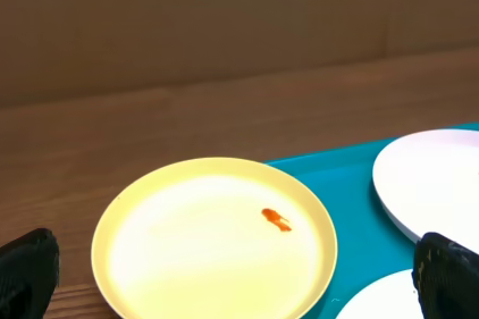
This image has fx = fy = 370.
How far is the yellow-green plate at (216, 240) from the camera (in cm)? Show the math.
Actual size ≈ 18.5 cm
Edges: (93, 239), (336, 239)
Apparent size = 336 − 93 = 243 px
Depth = focal length × actual size ÷ apparent size = 370 × 18.5 ÷ 243 = 28.2 cm
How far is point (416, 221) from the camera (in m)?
0.306
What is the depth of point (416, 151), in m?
0.375
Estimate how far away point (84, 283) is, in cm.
29.1
